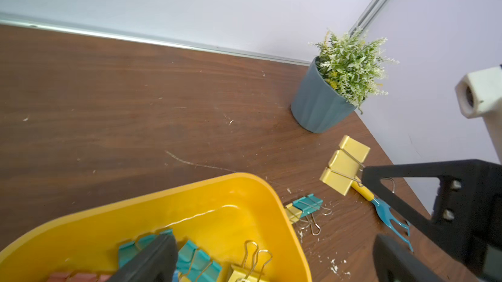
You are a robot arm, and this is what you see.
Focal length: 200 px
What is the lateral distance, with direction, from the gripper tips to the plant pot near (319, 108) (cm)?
Looks like 9.6 cm right.
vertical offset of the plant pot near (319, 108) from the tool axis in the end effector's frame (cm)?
For the arm to point straight at the plant pot near (319, 108), its up/down shift in gripper coordinates is 7.8 cm down.
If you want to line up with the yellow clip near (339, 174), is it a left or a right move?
That's right.
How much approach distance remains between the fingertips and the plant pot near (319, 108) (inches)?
12.7 in in the pointing direction.
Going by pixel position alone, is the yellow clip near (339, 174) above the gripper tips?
Yes.
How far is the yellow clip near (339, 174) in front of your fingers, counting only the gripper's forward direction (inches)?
3.7 in more.
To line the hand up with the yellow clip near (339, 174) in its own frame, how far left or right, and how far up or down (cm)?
Move the gripper 6.5 cm right and 4.4 cm down.
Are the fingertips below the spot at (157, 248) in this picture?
No.
